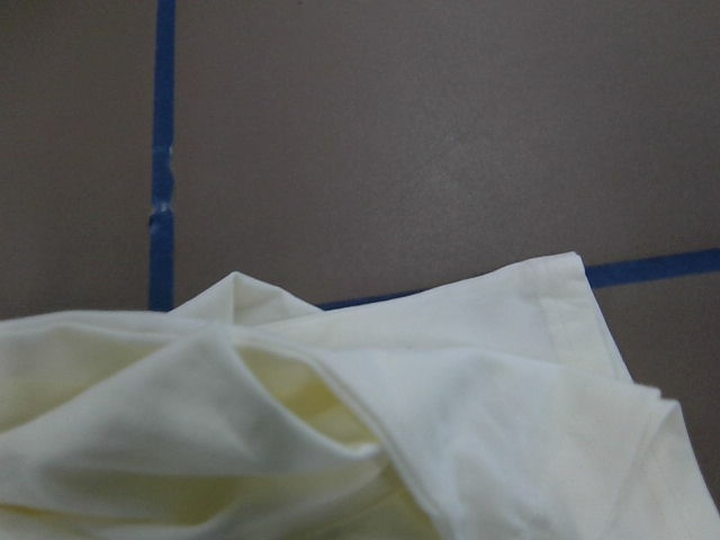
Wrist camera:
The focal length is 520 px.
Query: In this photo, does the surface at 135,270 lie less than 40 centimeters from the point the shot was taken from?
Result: Yes
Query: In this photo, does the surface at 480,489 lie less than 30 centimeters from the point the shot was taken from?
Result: Yes
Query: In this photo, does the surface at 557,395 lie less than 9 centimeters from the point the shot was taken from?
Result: No
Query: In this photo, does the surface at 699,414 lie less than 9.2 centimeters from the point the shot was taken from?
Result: No
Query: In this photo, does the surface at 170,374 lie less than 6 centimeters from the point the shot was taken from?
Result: No
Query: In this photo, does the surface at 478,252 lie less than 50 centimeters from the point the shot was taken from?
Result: Yes
